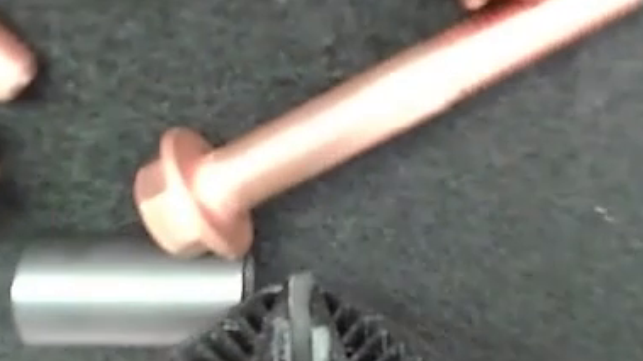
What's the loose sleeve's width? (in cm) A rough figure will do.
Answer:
Approx. 2 centimetres
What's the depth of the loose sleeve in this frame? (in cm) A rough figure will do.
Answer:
Approx. 12 centimetres
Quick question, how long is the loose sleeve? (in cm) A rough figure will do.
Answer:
Approx. 4 centimetres
